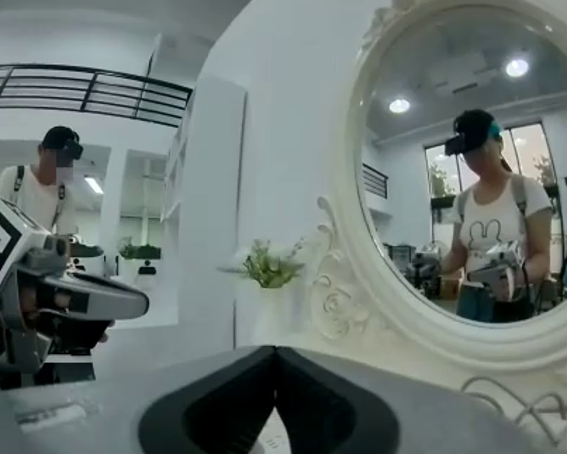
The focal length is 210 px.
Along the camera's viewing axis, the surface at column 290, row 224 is 60.8cm out.
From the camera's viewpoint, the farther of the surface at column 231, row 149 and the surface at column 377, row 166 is the surface at column 231, row 149.
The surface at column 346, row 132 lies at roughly 42.8cm from the camera.
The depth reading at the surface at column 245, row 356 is 9.2cm.
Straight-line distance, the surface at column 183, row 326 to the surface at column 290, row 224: 60.4cm.
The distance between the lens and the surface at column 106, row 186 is 223.9cm.
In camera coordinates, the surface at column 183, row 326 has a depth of 75.1cm.
